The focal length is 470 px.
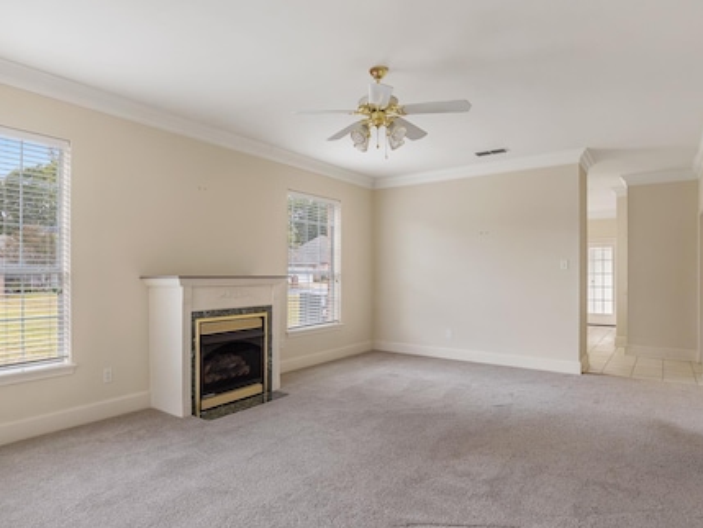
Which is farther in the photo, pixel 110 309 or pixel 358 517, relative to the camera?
pixel 110 309

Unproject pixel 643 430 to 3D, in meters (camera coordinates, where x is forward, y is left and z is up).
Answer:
(3.93, -2.22, -1.30)

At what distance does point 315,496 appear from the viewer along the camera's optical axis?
2536 mm

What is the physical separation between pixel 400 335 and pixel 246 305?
10.9ft

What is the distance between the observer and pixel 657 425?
408 centimetres

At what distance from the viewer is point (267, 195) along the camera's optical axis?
549cm

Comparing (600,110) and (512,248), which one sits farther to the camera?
(512,248)

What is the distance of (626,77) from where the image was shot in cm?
381

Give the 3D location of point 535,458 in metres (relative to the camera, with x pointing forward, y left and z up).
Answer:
(3.25, -1.19, -1.29)

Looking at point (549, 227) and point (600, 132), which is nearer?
point (600, 132)

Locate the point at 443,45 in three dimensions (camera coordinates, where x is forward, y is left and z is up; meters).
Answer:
(3.12, -0.56, 1.39)

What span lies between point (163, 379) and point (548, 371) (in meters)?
4.58

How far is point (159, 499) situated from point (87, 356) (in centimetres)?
170

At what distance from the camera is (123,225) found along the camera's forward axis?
12.6 ft

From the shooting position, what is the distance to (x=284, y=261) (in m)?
5.71

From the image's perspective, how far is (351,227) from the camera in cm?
695

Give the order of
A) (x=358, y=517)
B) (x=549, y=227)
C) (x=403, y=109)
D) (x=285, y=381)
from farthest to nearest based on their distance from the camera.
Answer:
1. (x=549, y=227)
2. (x=285, y=381)
3. (x=403, y=109)
4. (x=358, y=517)

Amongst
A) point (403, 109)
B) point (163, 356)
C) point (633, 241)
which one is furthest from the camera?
point (633, 241)

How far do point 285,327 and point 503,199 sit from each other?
3.31 metres

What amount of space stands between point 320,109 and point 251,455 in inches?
117

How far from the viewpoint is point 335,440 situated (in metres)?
3.41

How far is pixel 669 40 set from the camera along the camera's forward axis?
3.25 m

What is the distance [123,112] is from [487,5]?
2937 millimetres
